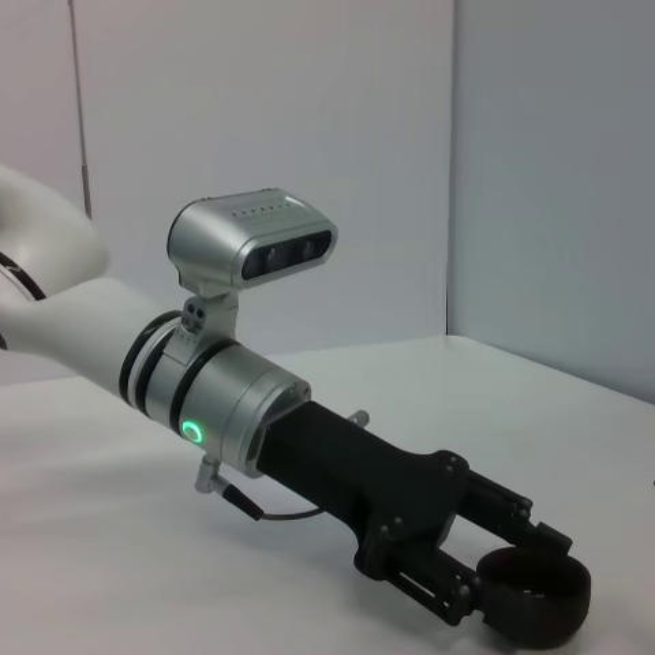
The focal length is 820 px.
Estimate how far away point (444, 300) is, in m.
0.984
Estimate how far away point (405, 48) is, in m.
0.883
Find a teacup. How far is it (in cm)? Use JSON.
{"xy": [536, 606], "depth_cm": 35.5}
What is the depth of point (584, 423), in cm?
67.6
